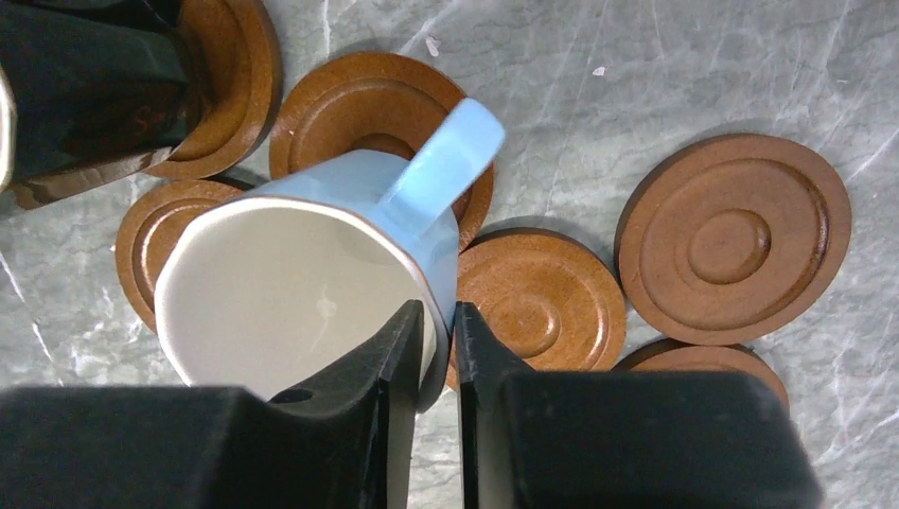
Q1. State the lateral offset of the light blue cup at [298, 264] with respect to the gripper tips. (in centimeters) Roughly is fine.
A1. Left by 5 cm.

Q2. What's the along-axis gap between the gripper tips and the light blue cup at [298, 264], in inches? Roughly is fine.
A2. 1 in.

